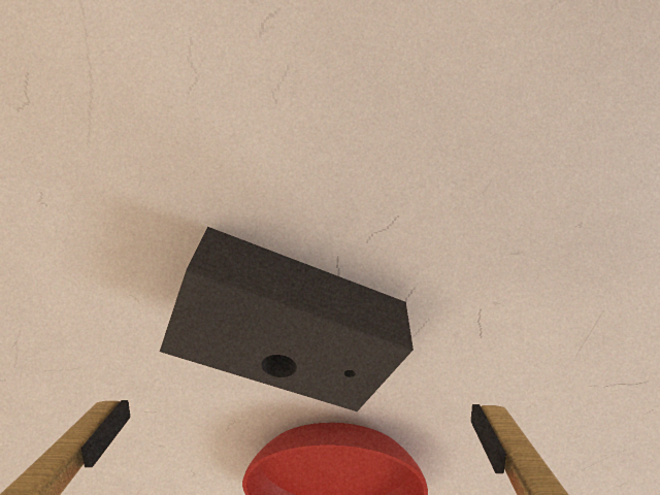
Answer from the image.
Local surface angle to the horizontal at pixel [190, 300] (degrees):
0
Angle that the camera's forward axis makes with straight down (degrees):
36
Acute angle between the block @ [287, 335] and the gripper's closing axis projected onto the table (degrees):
25
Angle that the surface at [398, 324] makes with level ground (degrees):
90
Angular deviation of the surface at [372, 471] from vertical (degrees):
90
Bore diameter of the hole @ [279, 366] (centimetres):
1.3
